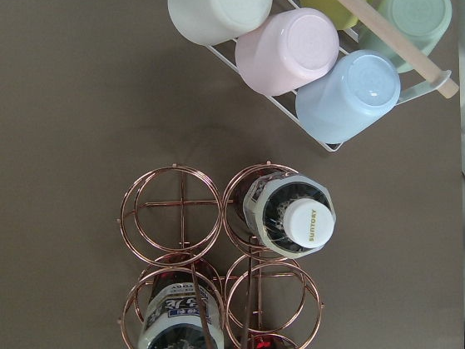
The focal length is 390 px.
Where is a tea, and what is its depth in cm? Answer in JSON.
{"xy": [291, 211], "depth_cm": 26.0}
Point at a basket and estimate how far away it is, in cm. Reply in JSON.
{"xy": [170, 216], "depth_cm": 44.7}
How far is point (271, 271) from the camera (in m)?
0.46
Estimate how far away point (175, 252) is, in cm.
40.5
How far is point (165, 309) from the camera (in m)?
0.31
